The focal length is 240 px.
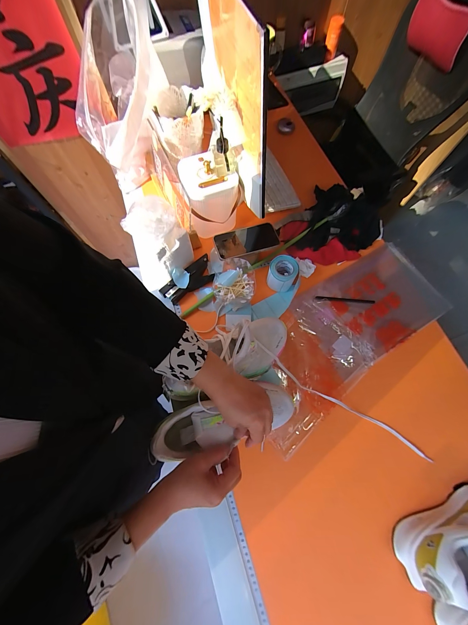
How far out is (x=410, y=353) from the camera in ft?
1.835

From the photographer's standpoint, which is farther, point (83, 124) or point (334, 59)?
point (334, 59)

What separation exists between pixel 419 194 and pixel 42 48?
1.758 m

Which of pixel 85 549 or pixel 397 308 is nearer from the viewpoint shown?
pixel 85 549

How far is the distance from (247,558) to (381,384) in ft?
1.383

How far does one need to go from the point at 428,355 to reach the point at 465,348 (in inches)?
46.08

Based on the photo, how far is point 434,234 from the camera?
162.5 cm

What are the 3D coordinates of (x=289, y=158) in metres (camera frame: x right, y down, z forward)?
(0.194, -0.539, 0.844)

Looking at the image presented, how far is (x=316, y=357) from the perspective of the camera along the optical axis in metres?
0.551

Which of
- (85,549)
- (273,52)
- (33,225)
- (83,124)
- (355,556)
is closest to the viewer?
(33,225)

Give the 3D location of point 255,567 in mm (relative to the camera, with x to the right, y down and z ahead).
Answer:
(38, 451, 427)

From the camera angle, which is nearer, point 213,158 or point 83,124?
point 213,158

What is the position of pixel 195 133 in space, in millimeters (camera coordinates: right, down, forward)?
(-101, -467, 632)

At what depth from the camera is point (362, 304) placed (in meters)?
0.601

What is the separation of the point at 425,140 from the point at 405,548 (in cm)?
160.5

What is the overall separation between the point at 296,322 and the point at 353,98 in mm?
1277

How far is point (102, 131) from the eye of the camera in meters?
0.591

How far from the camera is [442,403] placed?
52.5cm

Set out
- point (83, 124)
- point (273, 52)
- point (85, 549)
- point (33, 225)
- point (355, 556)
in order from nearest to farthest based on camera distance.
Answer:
1. point (33, 225)
2. point (85, 549)
3. point (355, 556)
4. point (83, 124)
5. point (273, 52)

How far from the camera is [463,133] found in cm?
109.8

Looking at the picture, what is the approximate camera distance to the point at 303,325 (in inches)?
22.48

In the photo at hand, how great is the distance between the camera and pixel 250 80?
0.444 m

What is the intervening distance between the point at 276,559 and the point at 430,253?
6.135ft
